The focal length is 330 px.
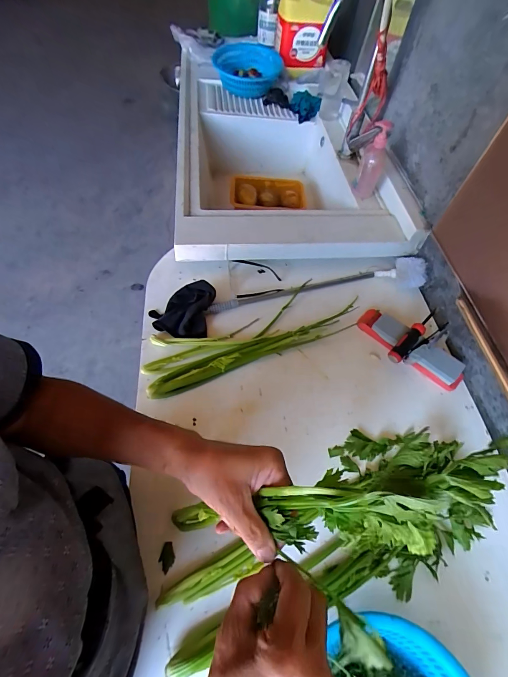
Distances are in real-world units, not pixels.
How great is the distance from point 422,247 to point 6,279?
211.5cm

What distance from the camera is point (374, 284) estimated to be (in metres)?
0.850

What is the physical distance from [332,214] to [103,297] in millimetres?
1386

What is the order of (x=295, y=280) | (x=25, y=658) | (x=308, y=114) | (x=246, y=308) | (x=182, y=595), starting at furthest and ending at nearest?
(x=308, y=114)
(x=295, y=280)
(x=246, y=308)
(x=182, y=595)
(x=25, y=658)

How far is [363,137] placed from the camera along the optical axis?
3.096ft

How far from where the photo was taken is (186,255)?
80.3 cm

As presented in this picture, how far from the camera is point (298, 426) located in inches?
25.03

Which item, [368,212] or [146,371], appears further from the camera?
[368,212]

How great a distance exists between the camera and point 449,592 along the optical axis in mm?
512

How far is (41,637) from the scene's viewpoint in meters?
0.249

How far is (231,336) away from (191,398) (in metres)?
0.162

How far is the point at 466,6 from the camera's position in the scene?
67.6 cm

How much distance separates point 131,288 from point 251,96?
3.571ft

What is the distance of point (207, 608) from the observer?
47.9 centimetres

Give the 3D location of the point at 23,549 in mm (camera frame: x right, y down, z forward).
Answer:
(-184, 168, 261)

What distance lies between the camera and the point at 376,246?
0.828 meters

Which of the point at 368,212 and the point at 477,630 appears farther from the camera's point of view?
the point at 368,212

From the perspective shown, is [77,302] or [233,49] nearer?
[233,49]

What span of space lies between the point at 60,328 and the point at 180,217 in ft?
4.172

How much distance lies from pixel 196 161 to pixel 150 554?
0.984 metres

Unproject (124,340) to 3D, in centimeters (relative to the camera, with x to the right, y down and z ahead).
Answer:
(-65.6, 0.9, 165.2)

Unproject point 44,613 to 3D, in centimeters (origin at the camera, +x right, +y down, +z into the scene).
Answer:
(-16.1, 21.2, 25.2)

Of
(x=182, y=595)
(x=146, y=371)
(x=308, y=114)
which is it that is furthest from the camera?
(x=308, y=114)
